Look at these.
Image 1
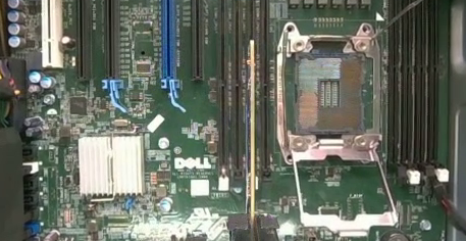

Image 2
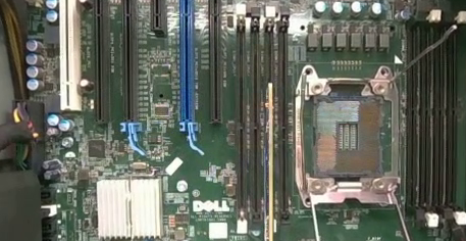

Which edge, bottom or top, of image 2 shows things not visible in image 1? top
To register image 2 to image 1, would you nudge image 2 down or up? up
